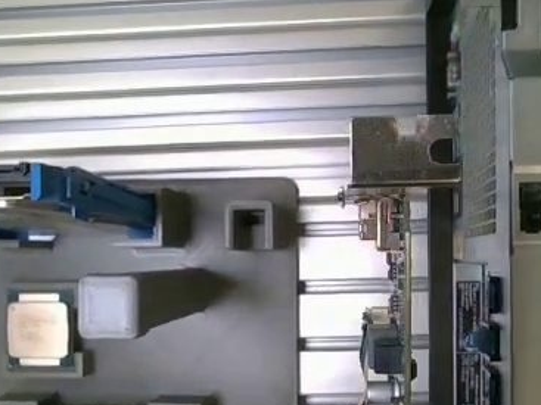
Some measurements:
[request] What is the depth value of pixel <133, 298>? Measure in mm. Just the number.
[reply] 258
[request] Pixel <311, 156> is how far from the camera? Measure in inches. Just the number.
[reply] 16
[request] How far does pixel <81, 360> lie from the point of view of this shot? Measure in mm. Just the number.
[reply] 390
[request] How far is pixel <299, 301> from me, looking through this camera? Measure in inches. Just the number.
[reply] 15
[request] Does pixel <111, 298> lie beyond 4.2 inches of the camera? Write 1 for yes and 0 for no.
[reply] 1
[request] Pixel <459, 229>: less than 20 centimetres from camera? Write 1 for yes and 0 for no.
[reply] 0
